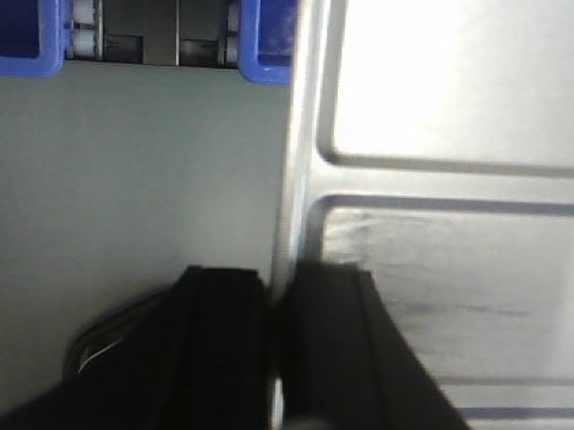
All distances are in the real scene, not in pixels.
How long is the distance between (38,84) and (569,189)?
0.925 m

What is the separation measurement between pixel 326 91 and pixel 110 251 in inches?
33.96

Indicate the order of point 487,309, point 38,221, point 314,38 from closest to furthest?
1. point 314,38
2. point 487,309
3. point 38,221

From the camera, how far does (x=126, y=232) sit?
0.943m

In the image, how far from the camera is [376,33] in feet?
0.413

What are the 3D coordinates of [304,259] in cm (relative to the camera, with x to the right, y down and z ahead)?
(0.4, 0.9, 13.4)

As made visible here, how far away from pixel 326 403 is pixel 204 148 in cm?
89.5

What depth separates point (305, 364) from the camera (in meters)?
0.091

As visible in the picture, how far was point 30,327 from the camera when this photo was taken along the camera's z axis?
3.108ft

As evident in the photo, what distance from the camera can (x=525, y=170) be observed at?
0.453 ft

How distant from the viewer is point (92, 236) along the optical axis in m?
0.927

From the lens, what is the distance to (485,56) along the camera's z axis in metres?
0.131

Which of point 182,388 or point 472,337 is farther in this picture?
point 472,337

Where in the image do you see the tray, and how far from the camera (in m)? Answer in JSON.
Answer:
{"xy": [512, 145], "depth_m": 0.136}

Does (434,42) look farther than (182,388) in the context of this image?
Yes

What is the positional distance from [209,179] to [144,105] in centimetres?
14.5

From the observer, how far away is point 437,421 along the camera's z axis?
0.261 ft

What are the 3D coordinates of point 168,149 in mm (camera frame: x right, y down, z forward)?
(-170, -94, 950)
